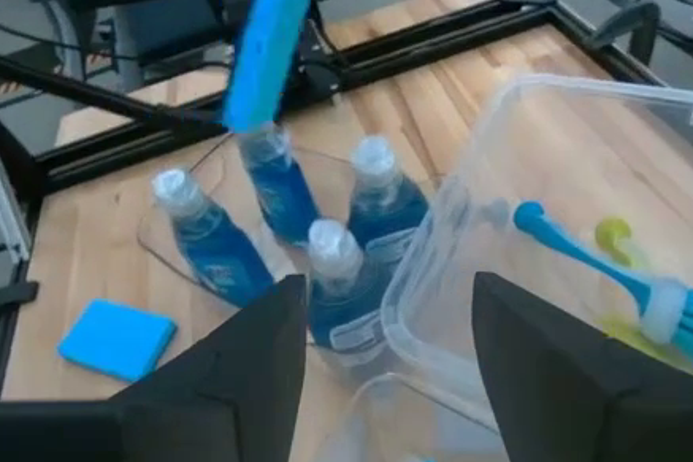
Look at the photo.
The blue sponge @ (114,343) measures 0.064 meters across.
